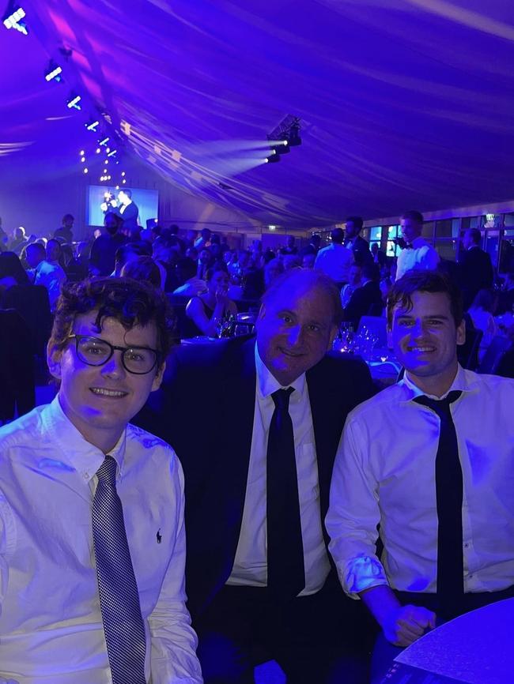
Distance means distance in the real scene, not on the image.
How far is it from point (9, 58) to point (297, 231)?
771 inches

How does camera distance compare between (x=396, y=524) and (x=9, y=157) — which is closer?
(x=396, y=524)

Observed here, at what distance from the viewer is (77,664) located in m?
1.19

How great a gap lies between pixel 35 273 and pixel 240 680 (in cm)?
693

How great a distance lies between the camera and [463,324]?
6.13 feet

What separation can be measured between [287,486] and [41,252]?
679cm

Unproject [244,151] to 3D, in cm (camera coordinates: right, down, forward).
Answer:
(-24, -377, 1261)

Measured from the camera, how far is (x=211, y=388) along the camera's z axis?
1.88m

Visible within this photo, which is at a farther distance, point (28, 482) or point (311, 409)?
point (311, 409)

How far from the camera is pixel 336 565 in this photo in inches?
66.7

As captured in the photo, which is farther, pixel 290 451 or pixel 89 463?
pixel 290 451

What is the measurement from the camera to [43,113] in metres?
11.8

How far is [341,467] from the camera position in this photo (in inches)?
69.9

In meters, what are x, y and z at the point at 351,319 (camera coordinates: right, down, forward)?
(0.91, -0.22, 6.12)

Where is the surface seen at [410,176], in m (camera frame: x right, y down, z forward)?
(2.40, -2.59, 10.00)

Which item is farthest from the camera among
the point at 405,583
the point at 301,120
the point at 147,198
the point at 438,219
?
the point at 147,198

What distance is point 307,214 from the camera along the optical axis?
19422 mm

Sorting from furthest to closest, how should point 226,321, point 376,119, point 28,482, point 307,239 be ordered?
1. point 307,239
2. point 376,119
3. point 226,321
4. point 28,482

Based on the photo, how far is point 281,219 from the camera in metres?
23.0

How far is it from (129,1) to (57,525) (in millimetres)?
4562

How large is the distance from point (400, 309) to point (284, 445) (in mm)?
514

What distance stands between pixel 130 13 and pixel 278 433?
442 centimetres

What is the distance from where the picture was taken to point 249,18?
4.07 m
